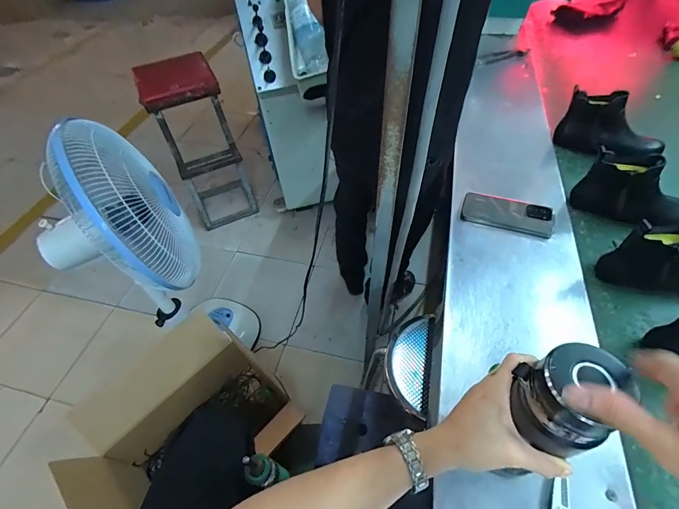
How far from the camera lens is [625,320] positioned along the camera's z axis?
22.51 inches

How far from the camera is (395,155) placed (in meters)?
0.474

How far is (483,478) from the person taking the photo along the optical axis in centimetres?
42.6

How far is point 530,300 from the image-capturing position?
57.2 centimetres

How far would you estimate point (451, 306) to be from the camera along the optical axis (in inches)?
22.38

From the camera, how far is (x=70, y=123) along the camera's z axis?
0.659 metres

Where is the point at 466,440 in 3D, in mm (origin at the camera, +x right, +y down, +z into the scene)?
(120, 176, 319)

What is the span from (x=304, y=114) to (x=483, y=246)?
39.78 inches

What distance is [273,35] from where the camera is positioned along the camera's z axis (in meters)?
1.149

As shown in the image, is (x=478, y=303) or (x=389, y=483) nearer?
(x=389, y=483)

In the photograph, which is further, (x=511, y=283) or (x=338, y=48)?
(x=338, y=48)

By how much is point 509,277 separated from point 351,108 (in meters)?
0.535

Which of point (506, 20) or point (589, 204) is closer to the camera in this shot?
point (589, 204)

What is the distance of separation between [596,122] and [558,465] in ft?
2.659

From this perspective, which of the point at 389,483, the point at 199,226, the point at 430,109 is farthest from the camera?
the point at 199,226

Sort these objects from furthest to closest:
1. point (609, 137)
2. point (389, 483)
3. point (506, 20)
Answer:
point (506, 20) → point (609, 137) → point (389, 483)

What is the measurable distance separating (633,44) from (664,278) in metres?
1.191

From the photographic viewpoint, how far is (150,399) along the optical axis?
1028mm

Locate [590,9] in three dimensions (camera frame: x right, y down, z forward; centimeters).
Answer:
(94.0, -91.7, 126.4)

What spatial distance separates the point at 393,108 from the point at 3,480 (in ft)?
5.392

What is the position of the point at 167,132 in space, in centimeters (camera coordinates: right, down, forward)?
(-78.0, -55.4, 153.0)

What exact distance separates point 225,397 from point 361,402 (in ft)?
1.799

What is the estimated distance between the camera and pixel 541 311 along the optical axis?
556mm
